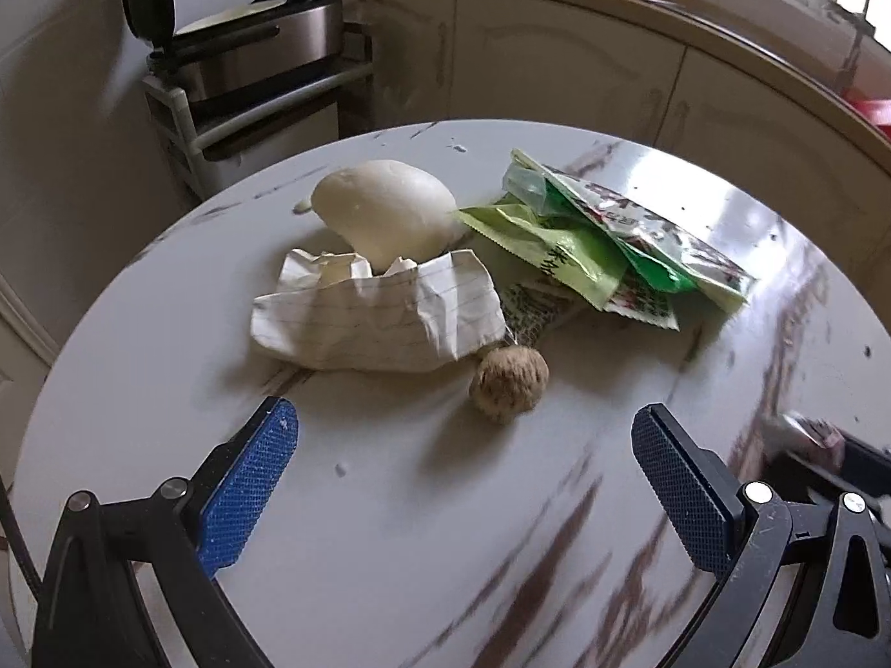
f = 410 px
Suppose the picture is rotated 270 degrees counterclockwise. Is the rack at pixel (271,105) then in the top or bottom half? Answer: top
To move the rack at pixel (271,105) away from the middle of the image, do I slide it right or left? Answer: left
